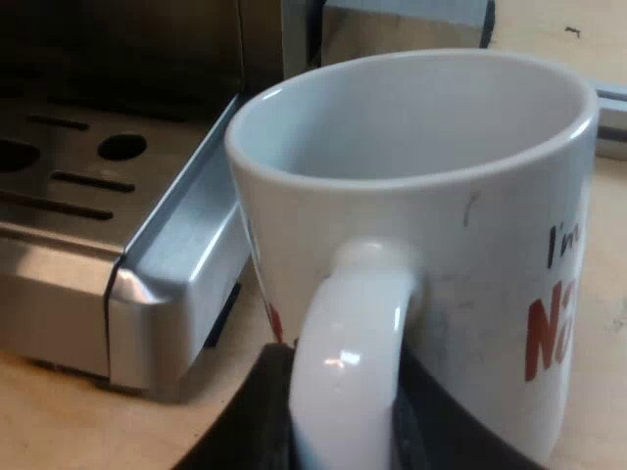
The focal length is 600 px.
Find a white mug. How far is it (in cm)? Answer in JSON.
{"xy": [412, 183], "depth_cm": 10.1}
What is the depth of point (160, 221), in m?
0.212
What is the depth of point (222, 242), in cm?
21.9
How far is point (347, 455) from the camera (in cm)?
8.2
